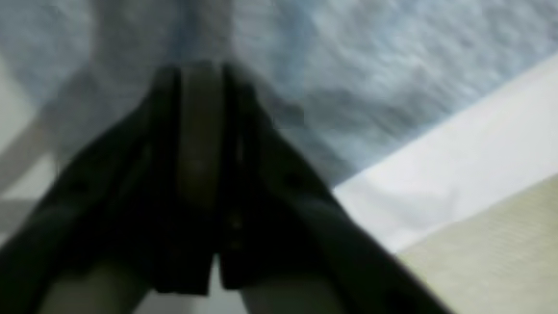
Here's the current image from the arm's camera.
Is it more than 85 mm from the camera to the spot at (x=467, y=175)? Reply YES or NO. YES
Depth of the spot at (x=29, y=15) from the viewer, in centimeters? 13.0 cm
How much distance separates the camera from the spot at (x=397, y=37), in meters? 0.153 m
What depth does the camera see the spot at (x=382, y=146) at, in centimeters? 16.8 cm
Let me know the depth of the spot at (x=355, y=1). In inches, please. 5.7 in
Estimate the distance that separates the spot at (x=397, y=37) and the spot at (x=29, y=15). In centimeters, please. 10.1 cm
